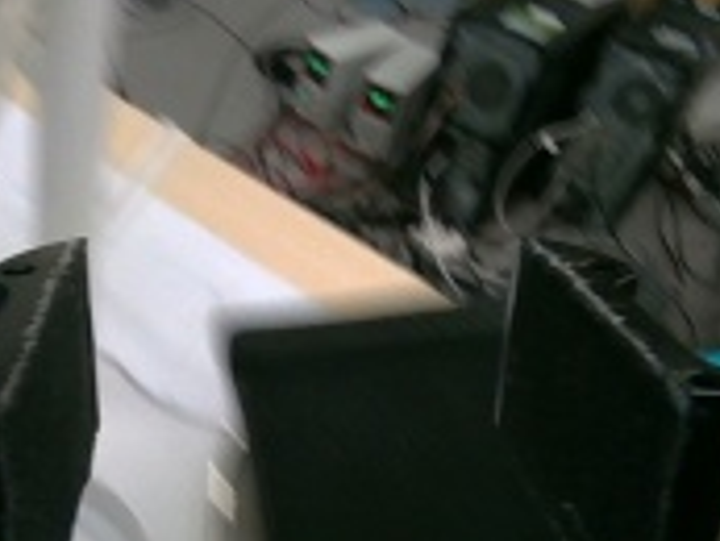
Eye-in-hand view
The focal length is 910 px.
Point column 322, row 376 is at a depth of 20.6 centimetres.
Comparing how far point column 568, row 151 and point column 6, row 181 are from the camera, the nearer is point column 6, row 181.
In this image, the depth of the black box @ column 389, row 505 is roughly 21.2 centimetres.
The camera sees point column 513, row 235 at a depth of 164.4 centimetres.
Between point column 239, row 414 and point column 131, row 201, the one closer to the camera is point column 239, row 414.
As the crow flies, the black box @ column 389, row 505 to point column 322, row 376 is 3.5 centimetres.
